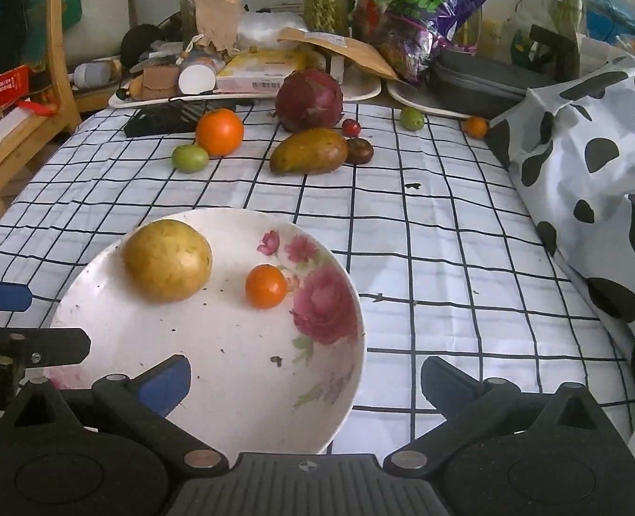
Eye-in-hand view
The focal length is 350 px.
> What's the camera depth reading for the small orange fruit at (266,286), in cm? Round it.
~21 centimetres.
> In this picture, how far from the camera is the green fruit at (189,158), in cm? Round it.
~32 centimetres.
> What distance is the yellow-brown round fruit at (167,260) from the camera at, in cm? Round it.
~20 centimetres.
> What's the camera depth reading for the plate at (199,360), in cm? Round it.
~20 centimetres.
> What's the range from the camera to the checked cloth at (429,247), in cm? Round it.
~27 centimetres.
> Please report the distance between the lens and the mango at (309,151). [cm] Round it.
~31 centimetres.
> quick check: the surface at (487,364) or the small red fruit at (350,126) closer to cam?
The surface at (487,364).
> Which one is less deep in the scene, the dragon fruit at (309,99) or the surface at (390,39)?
The dragon fruit at (309,99).
